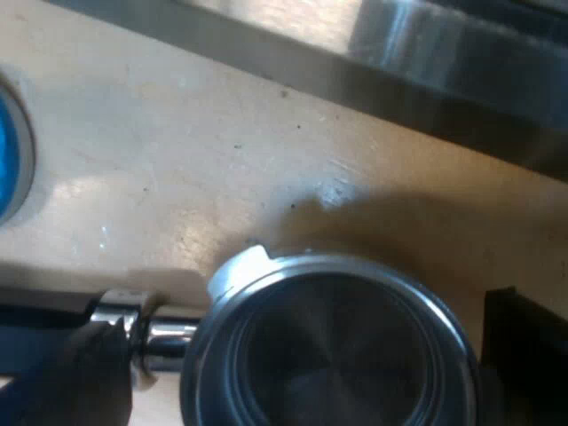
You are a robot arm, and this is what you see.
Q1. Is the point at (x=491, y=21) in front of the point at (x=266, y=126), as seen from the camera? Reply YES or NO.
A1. YES

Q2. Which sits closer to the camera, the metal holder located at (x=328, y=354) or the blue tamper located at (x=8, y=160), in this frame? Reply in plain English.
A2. Weighing the metal holder located at (x=328, y=354) against the blue tamper located at (x=8, y=160) for camera distance, the nearer is the metal holder.

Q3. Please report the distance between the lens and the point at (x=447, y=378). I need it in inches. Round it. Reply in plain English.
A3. The point at (x=447, y=378) is at a depth of 4 inches.

